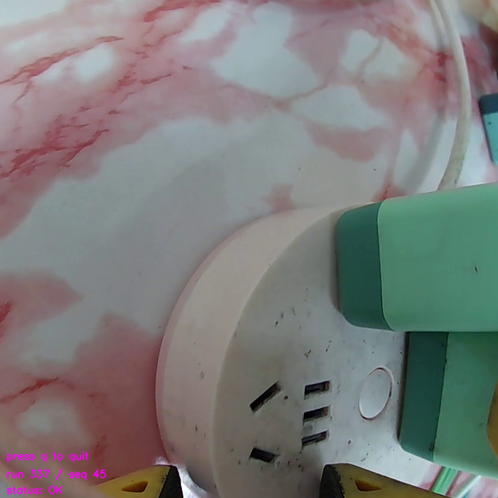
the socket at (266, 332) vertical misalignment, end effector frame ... 3.7 cm up
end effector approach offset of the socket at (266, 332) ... 0.6 cm
